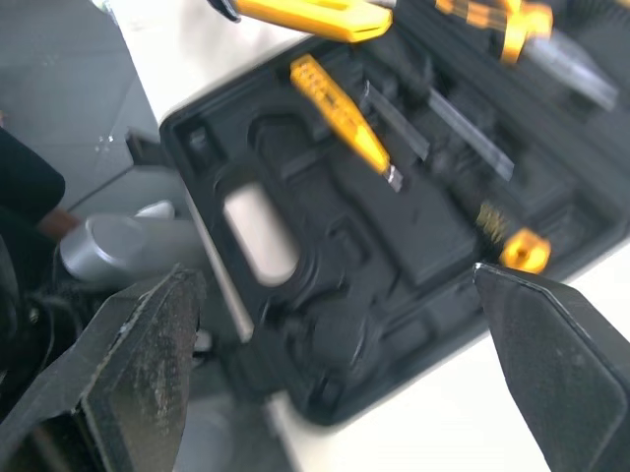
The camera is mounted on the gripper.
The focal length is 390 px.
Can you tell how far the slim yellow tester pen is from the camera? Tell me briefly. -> Around 25.0 cm.
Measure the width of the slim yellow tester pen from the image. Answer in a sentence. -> That'd be about 2.0 cm.
